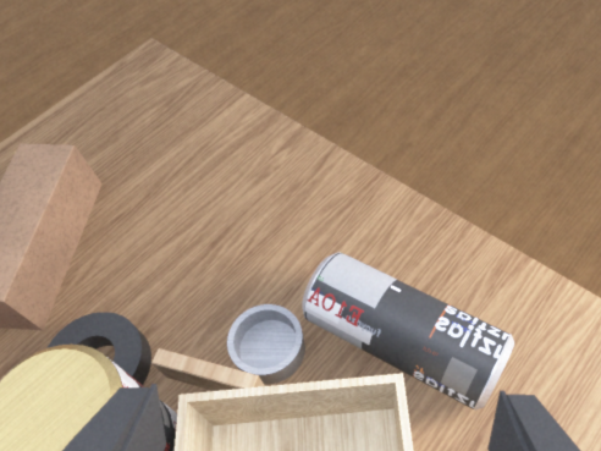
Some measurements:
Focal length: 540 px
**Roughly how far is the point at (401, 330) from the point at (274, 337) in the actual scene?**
around 10.0 cm

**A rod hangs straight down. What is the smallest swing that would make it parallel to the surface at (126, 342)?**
around 90 deg

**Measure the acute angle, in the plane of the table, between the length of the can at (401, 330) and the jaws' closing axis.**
around 30 deg

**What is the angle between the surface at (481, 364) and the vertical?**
around 70 deg

